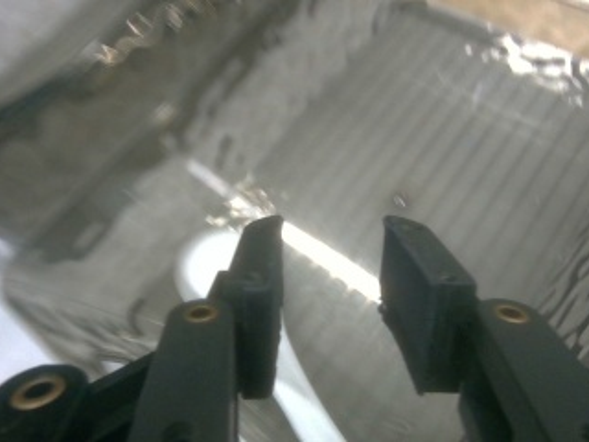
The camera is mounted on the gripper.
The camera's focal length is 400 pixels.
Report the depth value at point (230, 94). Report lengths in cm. 23.8 cm.
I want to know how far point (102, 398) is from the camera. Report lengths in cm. 6.1 cm.
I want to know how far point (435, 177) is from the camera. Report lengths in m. 0.201 m.
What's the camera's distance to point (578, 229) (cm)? 18.2 cm.
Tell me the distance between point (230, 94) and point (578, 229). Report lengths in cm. 19.4 cm.
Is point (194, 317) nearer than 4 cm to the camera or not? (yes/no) No.
